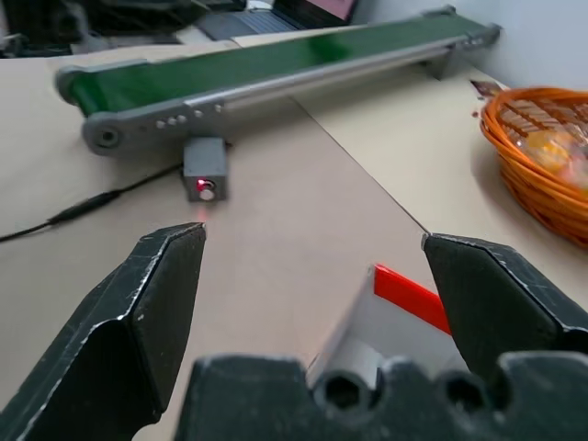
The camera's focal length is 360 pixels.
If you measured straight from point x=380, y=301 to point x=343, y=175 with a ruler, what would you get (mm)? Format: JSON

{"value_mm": 197}

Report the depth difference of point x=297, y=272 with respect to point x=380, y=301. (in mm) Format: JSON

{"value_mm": 75}

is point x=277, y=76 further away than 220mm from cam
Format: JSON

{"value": true}

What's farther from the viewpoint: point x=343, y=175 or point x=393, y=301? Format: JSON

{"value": "point x=343, y=175"}

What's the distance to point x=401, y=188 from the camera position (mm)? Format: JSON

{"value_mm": 391}

